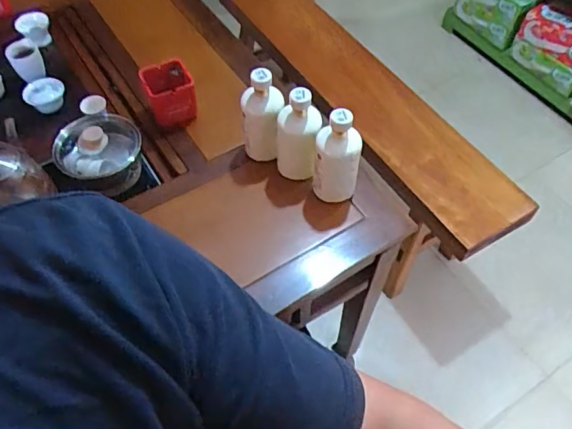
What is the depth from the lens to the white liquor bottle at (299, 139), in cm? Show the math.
Edges: (301, 86), (297, 180)
Physical span across the line of sight ≈ 17.3 cm
Span in pixels = √((301 - 297)² + (180 - 86)²) = 94 px
Focal length ≈ 490 px
Depth = focal length · physical span / span in pixels = 490 · 17.3 / 94 = 90.2 cm
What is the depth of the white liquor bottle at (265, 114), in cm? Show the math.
Edges: (262, 67), (262, 161)
Physical span across the line of sight ≈ 18.0 cm
Span in pixels = 161 - 67 = 94 px
Depth = focal length · physical span / span in pixels = 490 · 18.0 / 94 = 93.8 cm
